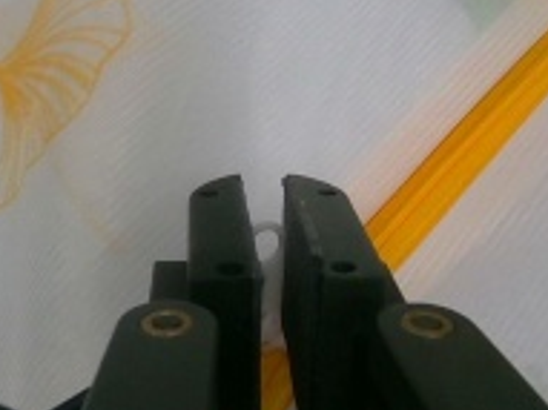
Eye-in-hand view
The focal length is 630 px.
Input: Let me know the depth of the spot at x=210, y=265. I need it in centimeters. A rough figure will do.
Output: 8 cm.
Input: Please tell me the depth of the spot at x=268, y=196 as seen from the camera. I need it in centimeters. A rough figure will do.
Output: 12 cm.
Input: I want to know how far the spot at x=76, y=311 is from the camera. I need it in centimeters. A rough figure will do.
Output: 11 cm.
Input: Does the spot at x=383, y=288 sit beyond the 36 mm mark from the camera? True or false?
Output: True.
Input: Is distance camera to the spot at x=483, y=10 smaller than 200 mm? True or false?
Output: True.
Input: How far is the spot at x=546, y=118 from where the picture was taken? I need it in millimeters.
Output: 130 mm.
